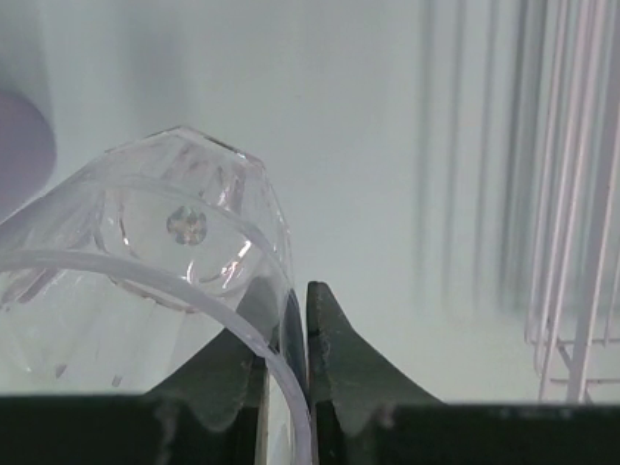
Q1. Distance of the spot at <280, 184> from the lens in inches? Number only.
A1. 12.0

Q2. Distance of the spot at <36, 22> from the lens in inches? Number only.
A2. 11.0

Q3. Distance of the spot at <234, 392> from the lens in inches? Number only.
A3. 3.1

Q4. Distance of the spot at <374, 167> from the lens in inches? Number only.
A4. 11.9

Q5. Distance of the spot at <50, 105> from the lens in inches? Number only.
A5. 11.6

